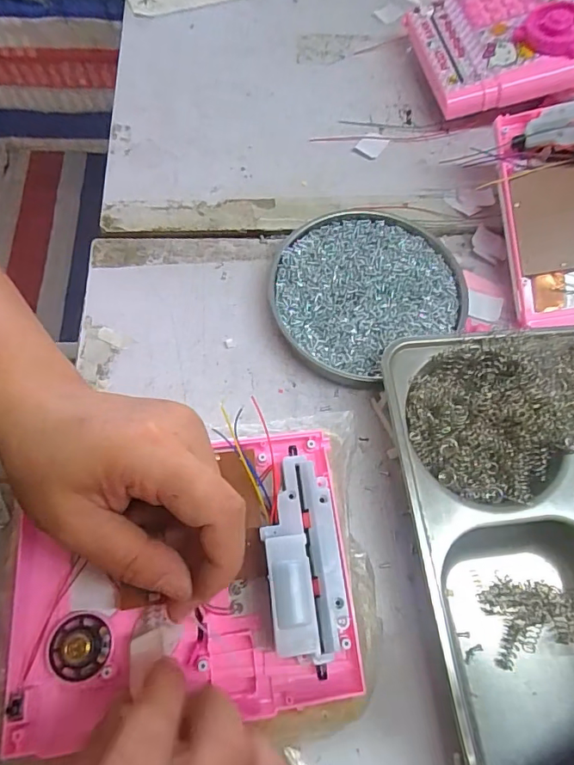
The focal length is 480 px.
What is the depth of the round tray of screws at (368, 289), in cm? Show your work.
Opposite edges: (268, 299), (468, 299)
Real size ≈ 14.3 cm
Size in pixels = 468 − 268 = 200 px
Distance = focal length × real size ÷ size in pixels = 480 × 14.3 ÷ 200 = 34.3 cm
